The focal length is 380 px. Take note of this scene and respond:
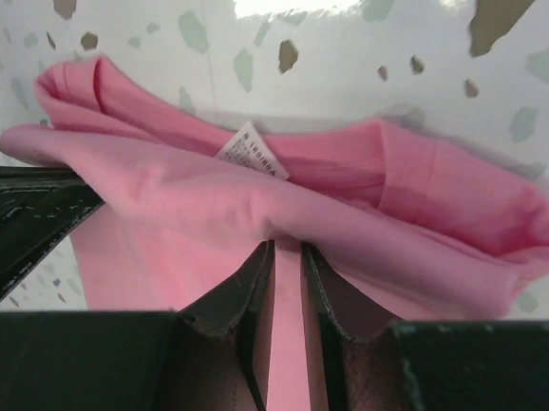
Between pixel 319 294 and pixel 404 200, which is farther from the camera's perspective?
pixel 404 200

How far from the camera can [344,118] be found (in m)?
0.147

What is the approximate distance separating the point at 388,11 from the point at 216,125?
0.091 m

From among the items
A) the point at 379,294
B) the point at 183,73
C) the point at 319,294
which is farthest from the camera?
the point at 183,73

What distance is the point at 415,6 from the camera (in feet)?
0.389

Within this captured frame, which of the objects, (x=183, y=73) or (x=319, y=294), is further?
(x=183, y=73)

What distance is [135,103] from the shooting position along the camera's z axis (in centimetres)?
19.5

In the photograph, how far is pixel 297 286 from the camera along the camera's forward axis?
166 millimetres

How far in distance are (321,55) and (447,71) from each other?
0.151 ft

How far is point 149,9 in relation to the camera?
0.553 ft

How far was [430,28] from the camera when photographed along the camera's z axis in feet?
0.390

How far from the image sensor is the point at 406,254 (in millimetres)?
127

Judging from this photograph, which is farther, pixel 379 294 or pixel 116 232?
pixel 116 232

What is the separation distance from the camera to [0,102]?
0.857 ft

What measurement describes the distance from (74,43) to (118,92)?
38 mm

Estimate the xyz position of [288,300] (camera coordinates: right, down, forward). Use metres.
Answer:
(0.006, 0.044, 0.173)

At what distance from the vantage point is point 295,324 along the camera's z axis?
7.05 inches

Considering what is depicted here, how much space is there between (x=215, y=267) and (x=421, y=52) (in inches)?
5.12

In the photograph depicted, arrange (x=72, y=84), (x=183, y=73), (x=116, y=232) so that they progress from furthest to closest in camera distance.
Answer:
1. (x=116, y=232)
2. (x=72, y=84)
3. (x=183, y=73)

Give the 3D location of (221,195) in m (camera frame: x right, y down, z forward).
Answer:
(-0.021, -0.004, 0.150)

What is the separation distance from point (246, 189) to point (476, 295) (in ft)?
0.293

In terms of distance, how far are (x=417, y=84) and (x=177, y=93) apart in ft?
0.368

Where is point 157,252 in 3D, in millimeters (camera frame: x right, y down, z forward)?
(-65, 26, 209)
